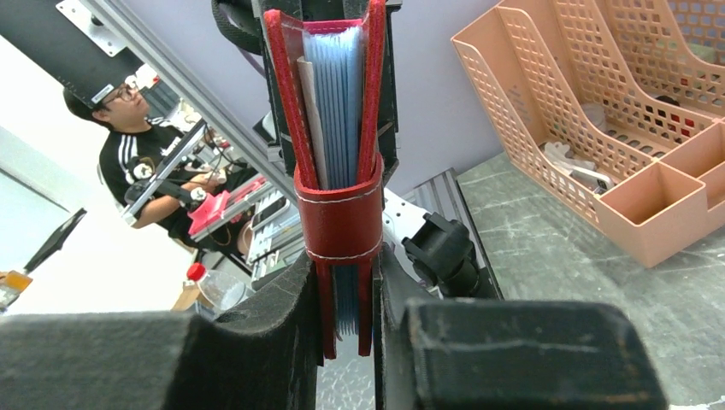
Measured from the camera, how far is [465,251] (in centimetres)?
50.5

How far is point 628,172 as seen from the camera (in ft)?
1.713

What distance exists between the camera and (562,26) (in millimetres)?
584

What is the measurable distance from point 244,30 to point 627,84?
1.794 feet

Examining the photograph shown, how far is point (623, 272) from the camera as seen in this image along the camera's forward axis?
47.4cm

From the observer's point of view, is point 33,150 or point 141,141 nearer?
point 141,141

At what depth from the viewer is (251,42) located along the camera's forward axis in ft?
0.901

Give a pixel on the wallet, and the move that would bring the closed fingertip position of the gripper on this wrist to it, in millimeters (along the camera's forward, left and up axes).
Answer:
[342,222], offset (-47, 2, 13)

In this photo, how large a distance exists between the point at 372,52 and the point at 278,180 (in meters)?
0.710

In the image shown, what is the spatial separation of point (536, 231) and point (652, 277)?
168mm

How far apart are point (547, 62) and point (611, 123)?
198 mm

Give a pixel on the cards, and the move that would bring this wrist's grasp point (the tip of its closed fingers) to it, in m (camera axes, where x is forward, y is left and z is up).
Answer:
(338,102), offset (-0.059, 0.002, 0.043)

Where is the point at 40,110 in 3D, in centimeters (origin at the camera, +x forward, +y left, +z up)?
(257.3, 230.4, 65.0)

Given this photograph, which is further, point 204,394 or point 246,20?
point 246,20

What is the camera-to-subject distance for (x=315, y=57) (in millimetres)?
86

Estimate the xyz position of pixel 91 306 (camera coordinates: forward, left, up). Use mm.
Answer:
(2368, 1789, -665)

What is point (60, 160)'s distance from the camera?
261.7cm

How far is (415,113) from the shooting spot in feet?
2.349

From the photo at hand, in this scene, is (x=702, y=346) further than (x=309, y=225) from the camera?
Yes
